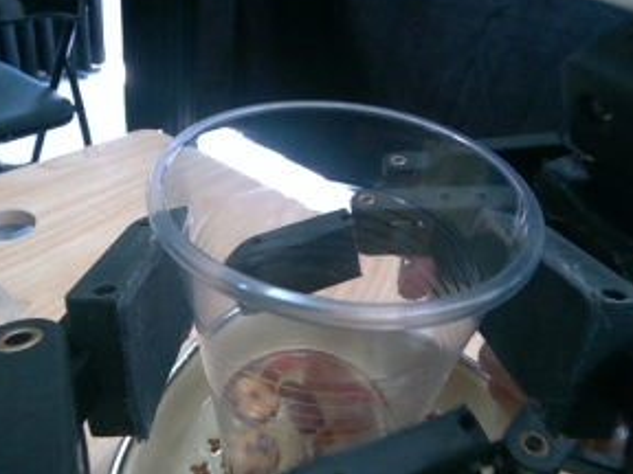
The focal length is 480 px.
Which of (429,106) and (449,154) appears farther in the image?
(429,106)

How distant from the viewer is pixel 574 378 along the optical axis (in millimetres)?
76

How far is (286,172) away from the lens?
0.420ft

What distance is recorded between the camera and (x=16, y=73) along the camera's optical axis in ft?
3.608

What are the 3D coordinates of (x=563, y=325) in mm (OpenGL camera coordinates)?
(39, -14, -78)

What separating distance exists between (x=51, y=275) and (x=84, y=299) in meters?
0.363

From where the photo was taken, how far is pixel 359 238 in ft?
0.424

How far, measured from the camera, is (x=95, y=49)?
85.73 inches

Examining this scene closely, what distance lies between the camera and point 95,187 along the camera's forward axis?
493 mm

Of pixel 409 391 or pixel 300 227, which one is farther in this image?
pixel 300 227

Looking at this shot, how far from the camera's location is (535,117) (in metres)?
1.108

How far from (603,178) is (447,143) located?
0.189 feet

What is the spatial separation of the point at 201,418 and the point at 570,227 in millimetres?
152

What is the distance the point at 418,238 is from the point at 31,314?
0.334 m

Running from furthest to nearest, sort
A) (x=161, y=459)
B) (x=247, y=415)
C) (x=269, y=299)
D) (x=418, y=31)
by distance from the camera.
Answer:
(x=418, y=31) → (x=161, y=459) → (x=247, y=415) → (x=269, y=299)

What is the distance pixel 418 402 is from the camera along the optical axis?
0.279 ft

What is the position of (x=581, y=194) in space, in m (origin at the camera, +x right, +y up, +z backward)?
(0.072, 0.012, -0.134)

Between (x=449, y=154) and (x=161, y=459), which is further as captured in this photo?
(x=161, y=459)

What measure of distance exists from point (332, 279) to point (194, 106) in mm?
1556

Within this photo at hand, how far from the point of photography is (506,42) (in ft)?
3.577

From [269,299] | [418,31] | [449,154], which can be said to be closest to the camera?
[269,299]

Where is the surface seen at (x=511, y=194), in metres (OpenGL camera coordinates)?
(0.036, 0.008, -0.090)

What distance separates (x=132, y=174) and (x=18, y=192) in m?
0.116
